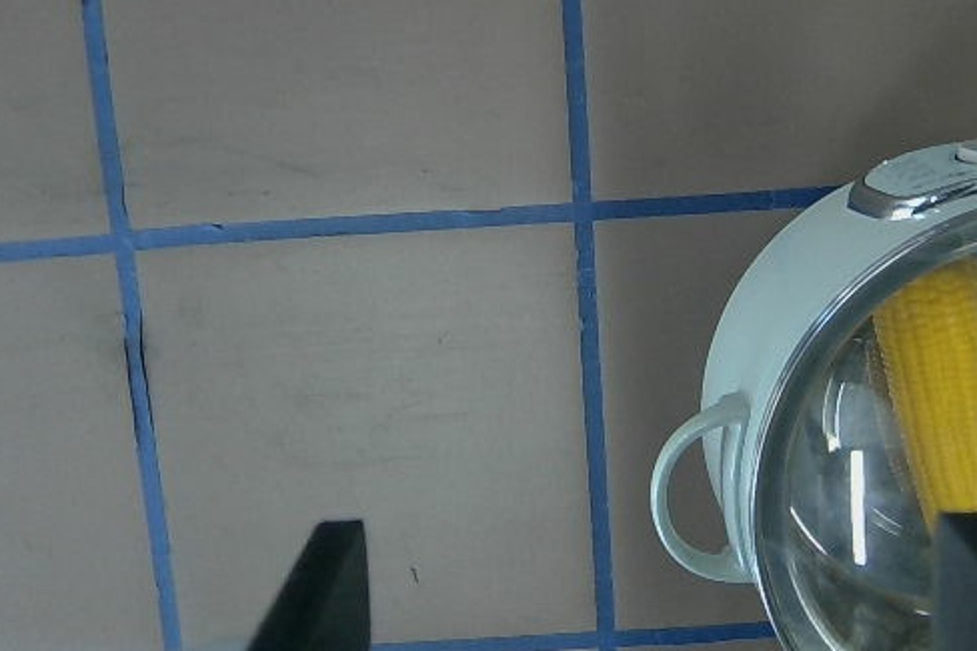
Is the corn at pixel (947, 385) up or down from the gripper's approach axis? Down.
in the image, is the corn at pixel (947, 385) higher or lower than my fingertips Higher.
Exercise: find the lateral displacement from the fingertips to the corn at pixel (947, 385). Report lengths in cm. 14.9 cm right.
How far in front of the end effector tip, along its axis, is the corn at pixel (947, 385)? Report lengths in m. 0.231 m.
